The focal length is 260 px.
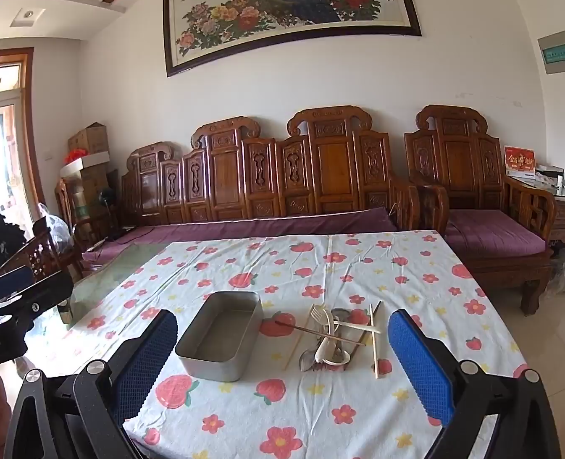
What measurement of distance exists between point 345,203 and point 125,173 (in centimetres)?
184.8

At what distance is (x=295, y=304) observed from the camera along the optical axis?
0.576 meters

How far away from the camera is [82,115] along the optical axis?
74.15 inches

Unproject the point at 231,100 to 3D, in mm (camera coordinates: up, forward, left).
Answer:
(875, 1583, 346)

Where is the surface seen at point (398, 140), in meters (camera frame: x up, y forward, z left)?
(0.561, 1.427, -0.713)

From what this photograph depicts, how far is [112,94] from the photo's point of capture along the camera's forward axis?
174.2cm

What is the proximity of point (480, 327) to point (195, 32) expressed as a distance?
2211mm

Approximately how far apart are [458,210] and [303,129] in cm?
106.1

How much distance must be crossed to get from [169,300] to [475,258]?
1119 millimetres

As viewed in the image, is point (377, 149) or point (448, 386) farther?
point (377, 149)

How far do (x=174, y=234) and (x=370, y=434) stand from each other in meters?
1.567

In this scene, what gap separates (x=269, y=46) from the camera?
1.397 meters

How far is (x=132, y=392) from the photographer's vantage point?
0.219ft

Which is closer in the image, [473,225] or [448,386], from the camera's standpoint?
[448,386]

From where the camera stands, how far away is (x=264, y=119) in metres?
1.582

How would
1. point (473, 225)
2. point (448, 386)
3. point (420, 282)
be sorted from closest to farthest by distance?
1. point (448, 386)
2. point (420, 282)
3. point (473, 225)

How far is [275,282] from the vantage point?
67.5 centimetres

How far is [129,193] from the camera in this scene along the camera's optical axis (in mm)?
1920

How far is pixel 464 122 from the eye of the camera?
1.226 metres

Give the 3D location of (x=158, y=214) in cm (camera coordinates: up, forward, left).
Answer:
(12.5, 186.0, 96.3)

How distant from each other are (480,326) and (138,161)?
2.289 m

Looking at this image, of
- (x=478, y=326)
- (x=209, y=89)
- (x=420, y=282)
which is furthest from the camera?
(x=209, y=89)

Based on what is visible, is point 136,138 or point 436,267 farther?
point 136,138
